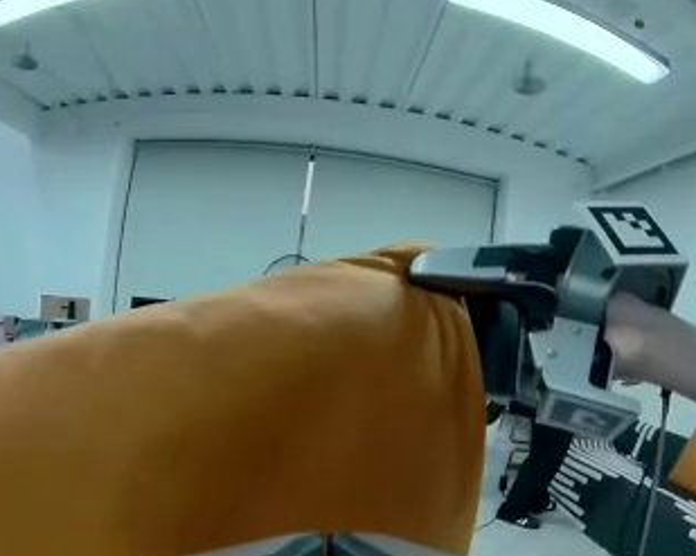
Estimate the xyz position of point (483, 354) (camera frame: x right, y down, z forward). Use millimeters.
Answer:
(103, 55, 245)

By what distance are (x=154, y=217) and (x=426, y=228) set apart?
98.45 inches

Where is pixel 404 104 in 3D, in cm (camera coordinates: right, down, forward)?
(47.8, -147.9, 286.0)

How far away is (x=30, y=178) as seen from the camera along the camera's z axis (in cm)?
268.1

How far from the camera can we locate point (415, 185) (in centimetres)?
316.8

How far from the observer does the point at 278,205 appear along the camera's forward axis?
9.990 ft

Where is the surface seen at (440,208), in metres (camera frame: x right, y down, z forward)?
(0.841, -0.655, 3.159)

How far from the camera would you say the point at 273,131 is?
2.966 m

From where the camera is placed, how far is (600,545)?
1.295 meters

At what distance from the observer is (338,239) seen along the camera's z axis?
304.4 cm

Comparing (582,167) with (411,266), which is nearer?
(411,266)

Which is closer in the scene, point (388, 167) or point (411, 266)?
point (411, 266)

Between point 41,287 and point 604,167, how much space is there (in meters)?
5.416

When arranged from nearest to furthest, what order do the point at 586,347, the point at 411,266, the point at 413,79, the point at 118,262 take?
the point at 586,347 < the point at 411,266 < the point at 413,79 < the point at 118,262

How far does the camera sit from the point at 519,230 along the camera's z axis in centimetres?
296.4

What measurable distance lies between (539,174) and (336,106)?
6.245 ft

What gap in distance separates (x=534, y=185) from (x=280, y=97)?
237.0cm

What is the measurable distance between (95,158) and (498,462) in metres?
4.404

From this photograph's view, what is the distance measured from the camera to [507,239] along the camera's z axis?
294.5cm

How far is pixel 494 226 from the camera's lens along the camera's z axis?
3180mm

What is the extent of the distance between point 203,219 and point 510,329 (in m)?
3.143

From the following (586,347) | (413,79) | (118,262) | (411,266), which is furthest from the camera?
(118,262)
